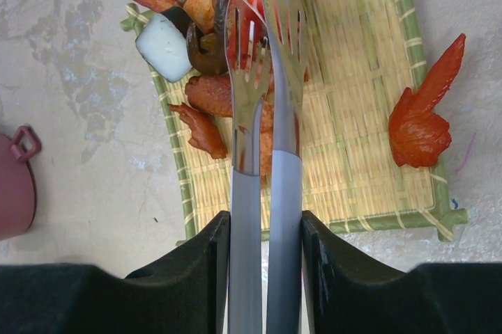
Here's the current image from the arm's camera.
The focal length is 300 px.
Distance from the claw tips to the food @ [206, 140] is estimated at 12.1 cm.
